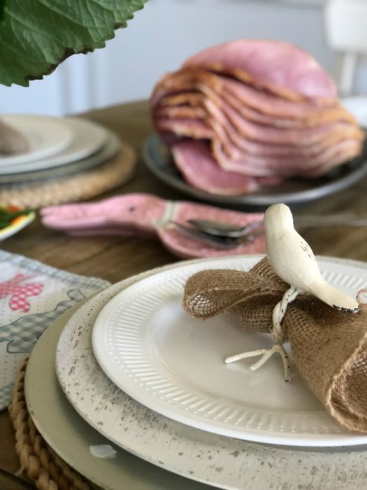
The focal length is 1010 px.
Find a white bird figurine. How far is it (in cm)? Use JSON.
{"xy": [293, 274], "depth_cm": 70.5}
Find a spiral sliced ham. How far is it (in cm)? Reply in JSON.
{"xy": [253, 117], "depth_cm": 111.8}
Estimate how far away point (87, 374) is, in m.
0.693
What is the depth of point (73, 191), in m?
1.123
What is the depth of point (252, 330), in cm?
74.5
